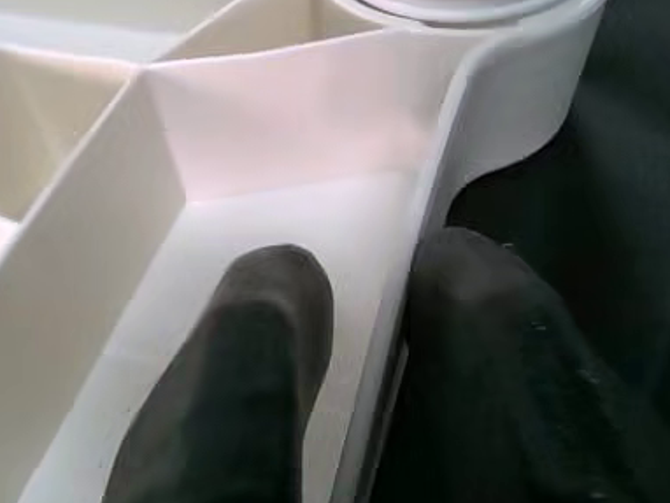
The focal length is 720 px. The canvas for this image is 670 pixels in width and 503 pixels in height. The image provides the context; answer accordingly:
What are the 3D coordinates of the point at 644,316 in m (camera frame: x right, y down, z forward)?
(0.058, 0.012, 0.135)

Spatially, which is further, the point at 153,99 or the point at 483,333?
the point at 153,99

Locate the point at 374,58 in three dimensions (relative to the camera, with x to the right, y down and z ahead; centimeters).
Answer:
(0.8, -3.7, 13.5)

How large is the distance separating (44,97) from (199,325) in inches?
3.95

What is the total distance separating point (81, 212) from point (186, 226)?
28mm

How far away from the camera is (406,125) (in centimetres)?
14.3

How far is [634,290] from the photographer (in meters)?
0.14

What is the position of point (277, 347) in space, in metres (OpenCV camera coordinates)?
(-0.005, 0.009, 0.068)

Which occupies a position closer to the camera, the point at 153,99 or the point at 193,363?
the point at 193,363

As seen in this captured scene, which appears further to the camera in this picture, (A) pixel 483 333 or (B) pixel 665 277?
(B) pixel 665 277

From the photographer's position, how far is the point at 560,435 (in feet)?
0.20

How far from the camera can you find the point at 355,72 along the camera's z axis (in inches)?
5.38

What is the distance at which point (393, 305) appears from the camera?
0.09 meters

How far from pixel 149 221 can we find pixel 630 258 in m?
0.10

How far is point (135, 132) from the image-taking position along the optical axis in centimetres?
14.4

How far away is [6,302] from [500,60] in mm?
95

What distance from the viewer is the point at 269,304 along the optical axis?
0.07m

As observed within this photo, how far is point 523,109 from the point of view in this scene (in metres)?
0.14

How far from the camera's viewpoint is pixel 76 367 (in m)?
0.13

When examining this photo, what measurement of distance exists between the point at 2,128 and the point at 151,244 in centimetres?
4.0
